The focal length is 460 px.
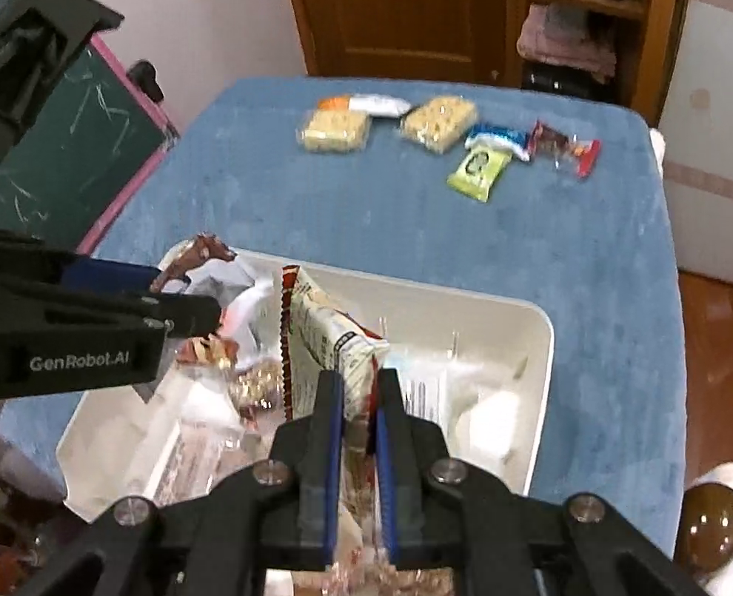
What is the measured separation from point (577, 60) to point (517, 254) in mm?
916

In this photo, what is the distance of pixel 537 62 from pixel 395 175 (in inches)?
34.62

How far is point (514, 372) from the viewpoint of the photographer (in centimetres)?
34.3

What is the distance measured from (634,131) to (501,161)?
22.2cm

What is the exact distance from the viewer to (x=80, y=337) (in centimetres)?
9.9

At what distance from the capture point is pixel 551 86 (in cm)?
106.4

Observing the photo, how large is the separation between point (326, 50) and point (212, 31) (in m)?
0.613

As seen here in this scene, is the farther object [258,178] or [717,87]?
[717,87]

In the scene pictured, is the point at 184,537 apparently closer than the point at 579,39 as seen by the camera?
Yes

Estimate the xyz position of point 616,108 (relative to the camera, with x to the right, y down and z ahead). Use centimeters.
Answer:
(35.9, -26.2, 53.1)

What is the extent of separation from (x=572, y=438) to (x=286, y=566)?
0.312 meters

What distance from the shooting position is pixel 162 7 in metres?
1.005

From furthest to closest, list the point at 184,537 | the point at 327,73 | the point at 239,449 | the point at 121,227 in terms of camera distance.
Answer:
the point at 327,73, the point at 121,227, the point at 239,449, the point at 184,537

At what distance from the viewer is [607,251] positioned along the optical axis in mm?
406

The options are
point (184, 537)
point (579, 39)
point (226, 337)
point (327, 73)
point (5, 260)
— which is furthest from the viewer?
point (327, 73)

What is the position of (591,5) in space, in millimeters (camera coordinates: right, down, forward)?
(478, -598, 712)

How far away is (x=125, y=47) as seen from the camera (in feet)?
3.134

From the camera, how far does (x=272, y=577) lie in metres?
0.289

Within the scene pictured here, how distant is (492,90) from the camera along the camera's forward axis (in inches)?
22.88

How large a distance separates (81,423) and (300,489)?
0.304 metres

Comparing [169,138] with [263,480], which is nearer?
[263,480]

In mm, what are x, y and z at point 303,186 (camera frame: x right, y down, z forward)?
(-74, -129, 515)

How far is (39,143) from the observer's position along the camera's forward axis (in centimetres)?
63.0
